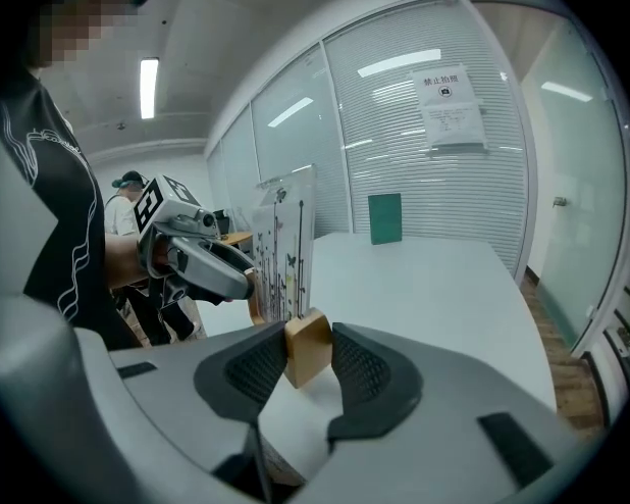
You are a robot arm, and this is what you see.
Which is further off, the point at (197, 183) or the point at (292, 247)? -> That would be the point at (197, 183).
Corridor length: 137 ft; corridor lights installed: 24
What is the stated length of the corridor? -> 137 ft
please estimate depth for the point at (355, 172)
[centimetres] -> Around 96 cm.
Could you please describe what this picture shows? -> A fisheye view from a gripper shows a white table in an office with glass partitions and blinds, with a person holding another gripper device at the left and a second person in the background.
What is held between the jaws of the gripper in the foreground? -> A small gold-coloured block-like object
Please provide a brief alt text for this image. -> Gripper's view of a white office table
